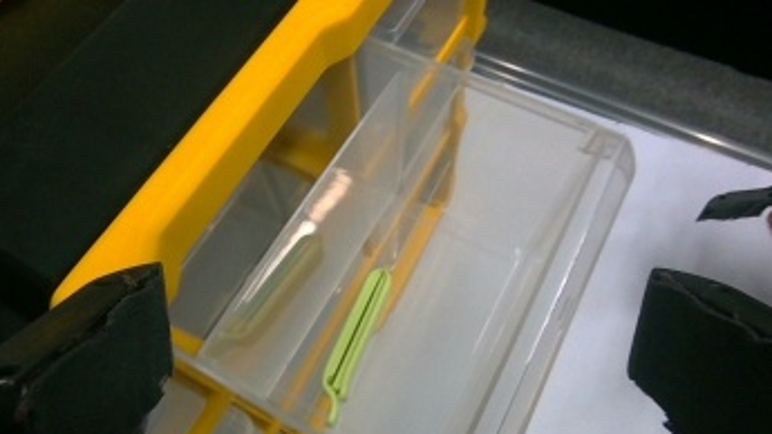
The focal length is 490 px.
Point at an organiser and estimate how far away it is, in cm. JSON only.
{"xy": [475, 329], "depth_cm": 42.1}
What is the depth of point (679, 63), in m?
1.175
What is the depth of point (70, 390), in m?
0.062
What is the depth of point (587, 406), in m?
0.388
